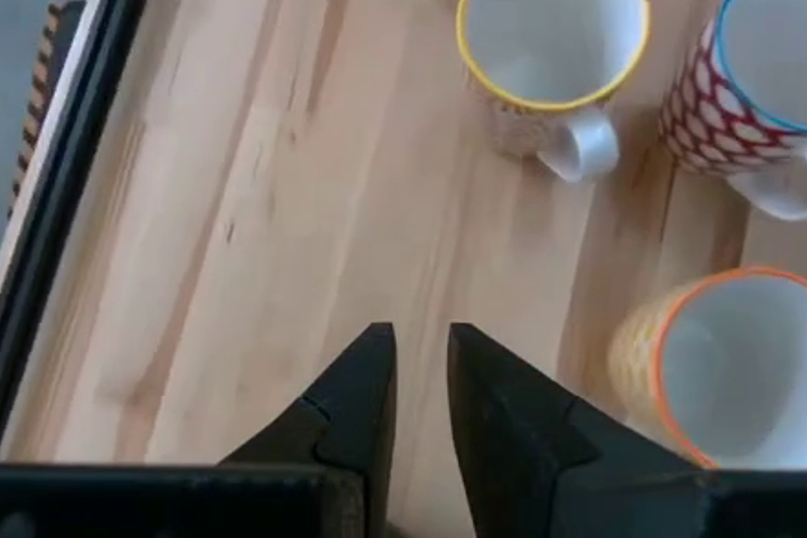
> left/right distance from the fingertips to the red-and-white patterned mug at pixel (806, 62)
I need it in cm.
Probably 19.9 centimeters to the right.
> How far ahead along the tool axis is the orange-patterned mug at pixel (742, 358) from the TCP? I need it in cm.
18.1 centimeters in the pointing direction.
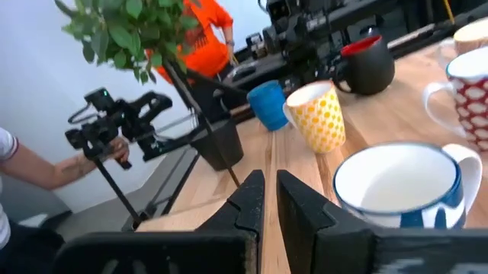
> left/right distance from the fingertips to the red-and-white patterned mug at pixel (467, 69)
I need it in cm.
Probably 22.3 centimeters to the right.
> How far ahead along the tool axis is the handle at pixel (467, 157) from the TCP? I need it in cm.
7.5 centimeters in the pointing direction.
